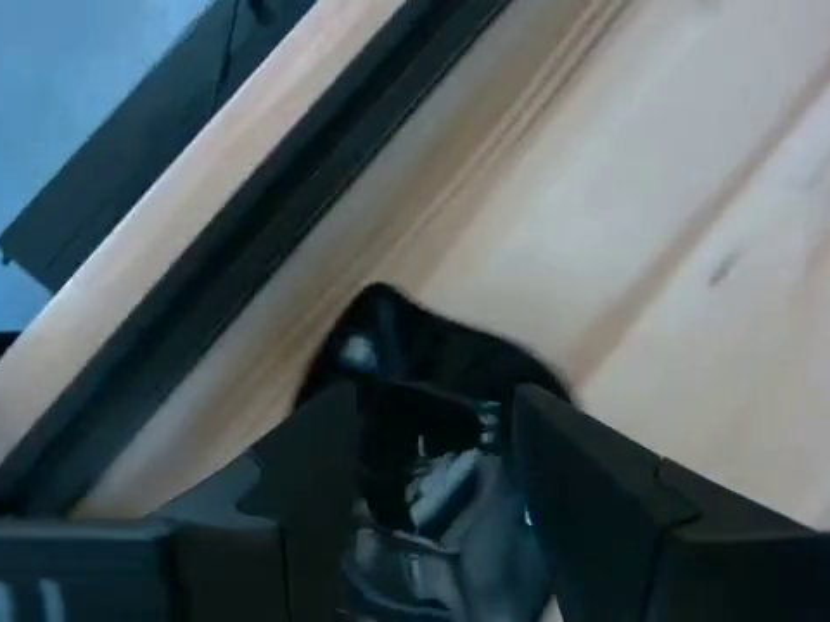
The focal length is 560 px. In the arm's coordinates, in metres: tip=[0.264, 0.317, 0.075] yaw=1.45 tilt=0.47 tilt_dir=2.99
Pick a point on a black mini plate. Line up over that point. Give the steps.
Black mini plate: at (426, 353)
Where the gripper would land: (428, 403)
Gap right in the picture ≈ -0.001 m
Gap up in the picture ≈ 0.014 m
Picture right, in the arm's axes = (cos(yaw), sin(yaw)) = (cos(1.45), sin(1.45)) = (0.121, 0.993)
Picture up, in the arm's axes = (-sin(yaw), cos(yaw)) = (-0.993, 0.121)
Move = gap right × picture right + gap up × picture up = -0.001 × (0.121, 0.993) + 0.014 × (-0.993, 0.121) = (-0.014, 0.001) m
New position = tip + move = (0.264, 0.317) + (-0.014, 0.001) = (0.250, 0.318) m
Length of the move = √((-0.014)² + 0.001²) = 0.014 m
Lined up already (within 0.02 m)? 0.014 < 0.02, so yes
